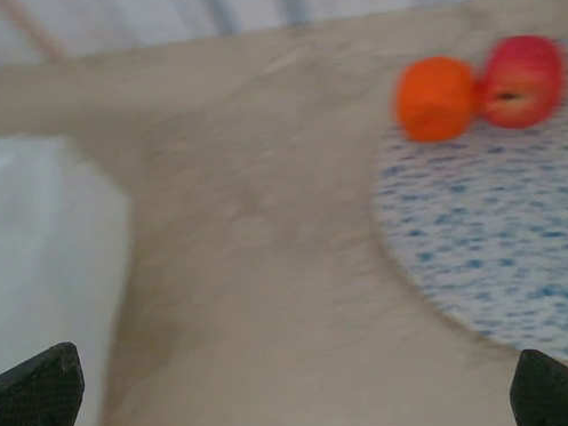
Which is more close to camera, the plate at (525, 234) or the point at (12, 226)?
The point at (12, 226)

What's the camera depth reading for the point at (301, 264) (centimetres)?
Roughly 34.2 centimetres

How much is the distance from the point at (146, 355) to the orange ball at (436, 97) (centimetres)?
Roughly 28.5 centimetres

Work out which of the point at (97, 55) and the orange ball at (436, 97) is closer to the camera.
The orange ball at (436, 97)

